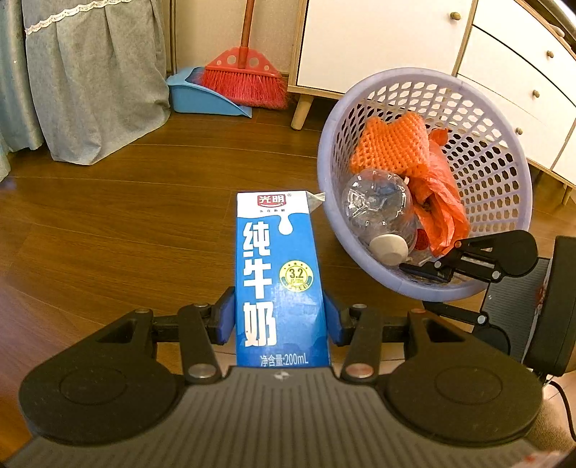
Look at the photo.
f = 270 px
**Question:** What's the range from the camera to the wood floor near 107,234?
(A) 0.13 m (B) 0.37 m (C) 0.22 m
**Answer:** B

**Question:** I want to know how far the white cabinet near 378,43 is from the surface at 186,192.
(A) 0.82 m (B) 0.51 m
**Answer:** B

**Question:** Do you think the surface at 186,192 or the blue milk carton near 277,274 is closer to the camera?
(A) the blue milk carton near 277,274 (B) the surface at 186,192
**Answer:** A

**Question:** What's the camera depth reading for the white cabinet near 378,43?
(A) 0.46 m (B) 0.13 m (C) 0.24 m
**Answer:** A

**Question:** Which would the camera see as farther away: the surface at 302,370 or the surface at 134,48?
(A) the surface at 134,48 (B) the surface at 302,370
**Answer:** A

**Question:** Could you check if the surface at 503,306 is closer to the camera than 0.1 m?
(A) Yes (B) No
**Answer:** B

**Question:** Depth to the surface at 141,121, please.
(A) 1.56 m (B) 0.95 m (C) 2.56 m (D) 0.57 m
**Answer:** D

